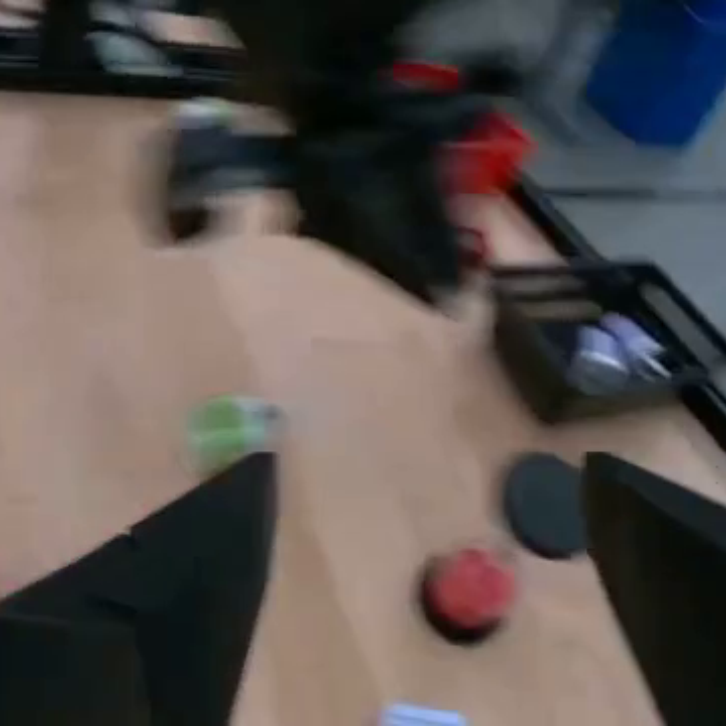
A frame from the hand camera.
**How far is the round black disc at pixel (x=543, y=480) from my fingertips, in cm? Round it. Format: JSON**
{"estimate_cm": 30}

